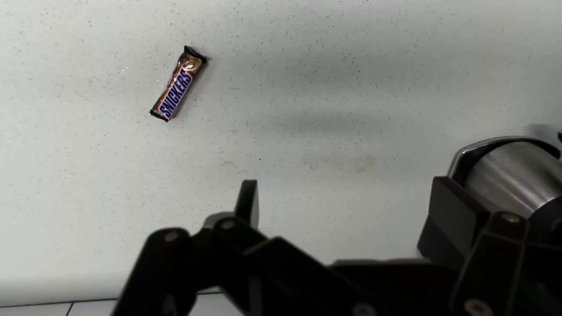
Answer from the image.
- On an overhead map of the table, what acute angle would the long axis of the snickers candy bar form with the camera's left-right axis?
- 55°
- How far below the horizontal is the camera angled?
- 58°
